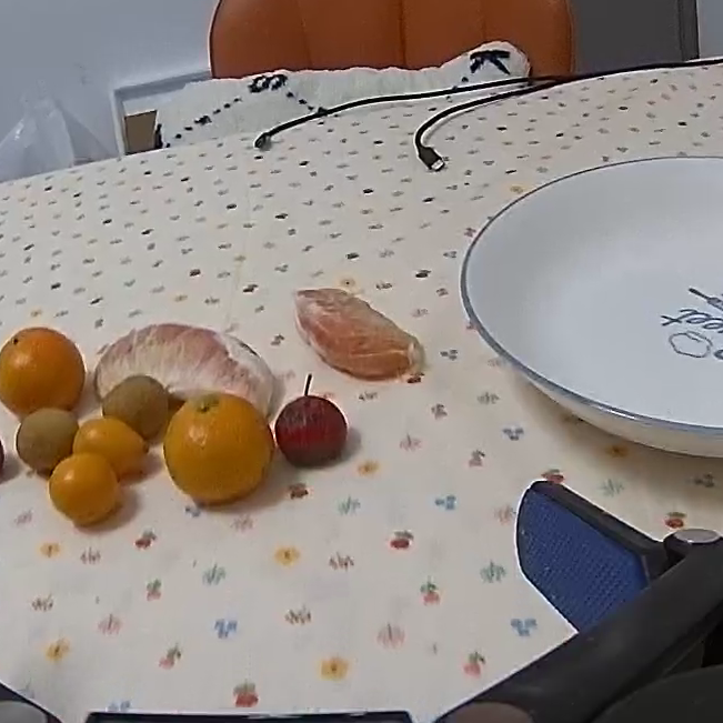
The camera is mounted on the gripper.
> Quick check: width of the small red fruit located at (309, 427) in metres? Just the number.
0.026
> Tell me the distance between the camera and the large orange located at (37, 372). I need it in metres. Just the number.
0.347
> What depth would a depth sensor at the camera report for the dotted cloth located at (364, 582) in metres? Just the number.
0.242
